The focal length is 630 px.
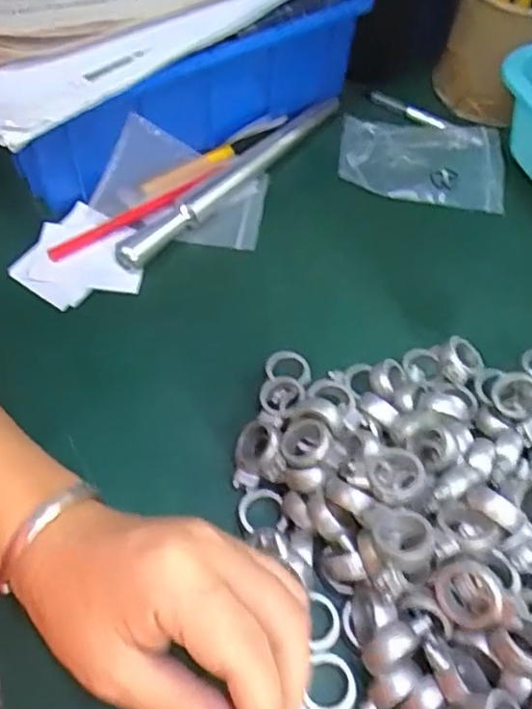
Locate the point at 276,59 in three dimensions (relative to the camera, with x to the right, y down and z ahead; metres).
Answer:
(0.007, -0.214, 0.456)

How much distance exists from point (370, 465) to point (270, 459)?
0.05m

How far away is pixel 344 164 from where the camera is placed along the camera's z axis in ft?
1.57

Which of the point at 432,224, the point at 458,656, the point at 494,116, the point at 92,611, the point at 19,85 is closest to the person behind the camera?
the point at 92,611

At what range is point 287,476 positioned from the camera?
1.048 feet

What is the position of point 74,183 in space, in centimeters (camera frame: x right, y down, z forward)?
(-14.0, -12.5, 44.8)

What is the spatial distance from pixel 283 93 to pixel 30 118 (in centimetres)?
20.2

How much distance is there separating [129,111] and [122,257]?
9.8cm

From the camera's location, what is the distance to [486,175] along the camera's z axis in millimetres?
479

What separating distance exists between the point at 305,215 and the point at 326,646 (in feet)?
0.98

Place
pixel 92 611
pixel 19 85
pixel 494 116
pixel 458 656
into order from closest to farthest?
pixel 92 611 → pixel 458 656 → pixel 19 85 → pixel 494 116

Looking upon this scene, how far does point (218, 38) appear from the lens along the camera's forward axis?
1.406 feet

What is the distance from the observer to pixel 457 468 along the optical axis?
0.30 m

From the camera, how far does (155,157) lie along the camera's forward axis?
0.46 m

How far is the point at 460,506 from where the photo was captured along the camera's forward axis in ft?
0.98

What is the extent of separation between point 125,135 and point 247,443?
238 mm

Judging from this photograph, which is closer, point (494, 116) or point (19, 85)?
point (19, 85)

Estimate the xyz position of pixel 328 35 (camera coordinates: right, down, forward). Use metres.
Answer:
(0.046, -0.237, 0.470)

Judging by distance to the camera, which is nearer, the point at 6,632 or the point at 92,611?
the point at 92,611

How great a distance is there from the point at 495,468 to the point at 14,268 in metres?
0.33

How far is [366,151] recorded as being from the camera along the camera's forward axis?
48.4cm

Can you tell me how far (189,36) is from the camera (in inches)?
16.71

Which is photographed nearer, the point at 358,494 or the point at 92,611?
the point at 92,611
